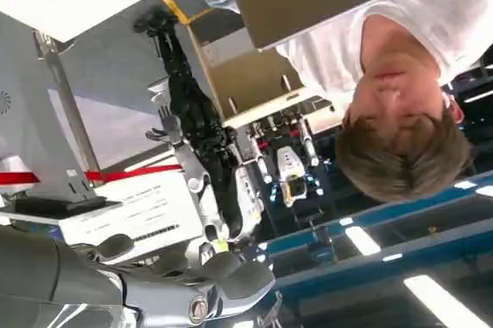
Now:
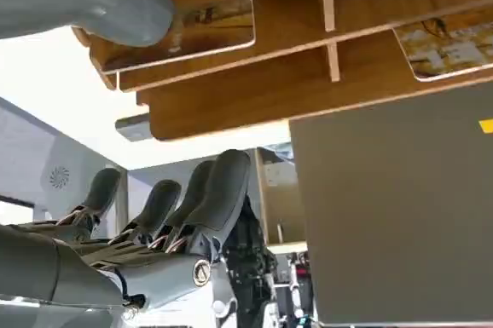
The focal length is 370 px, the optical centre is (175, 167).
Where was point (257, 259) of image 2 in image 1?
[217, 132]
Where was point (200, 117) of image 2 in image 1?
out of view
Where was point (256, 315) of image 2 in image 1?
[229, 181]
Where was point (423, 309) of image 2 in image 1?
[335, 5]
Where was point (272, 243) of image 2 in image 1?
[228, 117]
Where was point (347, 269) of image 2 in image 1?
[270, 0]
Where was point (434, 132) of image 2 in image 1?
out of view
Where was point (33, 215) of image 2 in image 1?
out of view
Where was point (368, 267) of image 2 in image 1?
out of view
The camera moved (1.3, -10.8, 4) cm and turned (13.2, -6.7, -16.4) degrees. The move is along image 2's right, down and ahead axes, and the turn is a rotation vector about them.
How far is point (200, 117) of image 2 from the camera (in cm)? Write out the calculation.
In image 1: out of view, so can't triangulate
Depth by eye ≈ 19.1 cm
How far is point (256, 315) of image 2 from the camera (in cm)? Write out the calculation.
In image 1: (229, 181)
Lens distortion: small
Corrected for the turn = (229, 181) rotated by (-13.2, 6.7, 16.4) degrees = (258, 291)
Shift in y = 291 - 315 = -24 px
Pixels from centre = 291 - 167 = 124 px
Depth = (focal length * move down - pixels from centre * move ahead) / shift = (370 * (-10.8) - 124 * 4) / (-24) = (-3996 - 496) / (-24) = -4492 / (-24) = 187.2 cm
